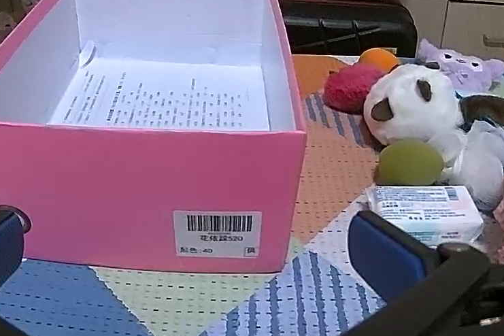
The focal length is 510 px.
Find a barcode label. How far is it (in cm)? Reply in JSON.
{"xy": [220, 232], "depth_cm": 28.2}
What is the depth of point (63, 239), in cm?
30.1
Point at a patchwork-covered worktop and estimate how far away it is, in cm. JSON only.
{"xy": [107, 309], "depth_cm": 28.2}
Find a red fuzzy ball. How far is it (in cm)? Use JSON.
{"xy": [347, 84], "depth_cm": 44.2}
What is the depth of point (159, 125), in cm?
44.9
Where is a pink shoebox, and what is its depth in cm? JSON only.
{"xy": [128, 182], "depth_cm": 27.0}
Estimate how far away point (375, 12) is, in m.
1.019
